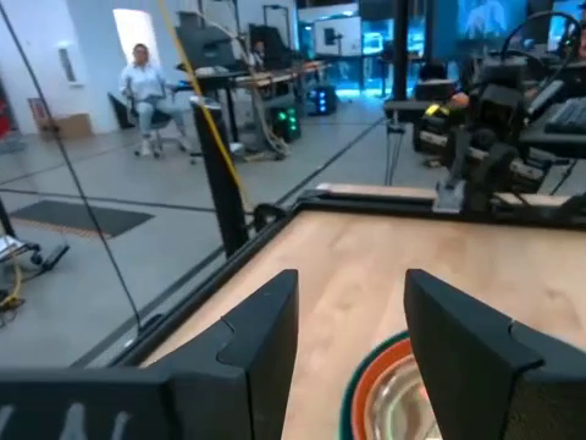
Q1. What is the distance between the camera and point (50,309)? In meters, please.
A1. about 2.46 metres

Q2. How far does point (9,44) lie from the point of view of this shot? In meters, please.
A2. about 5.44 metres

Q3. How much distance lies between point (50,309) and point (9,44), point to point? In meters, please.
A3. about 4.72 metres

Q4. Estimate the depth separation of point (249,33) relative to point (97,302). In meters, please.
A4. about 2.68 metres

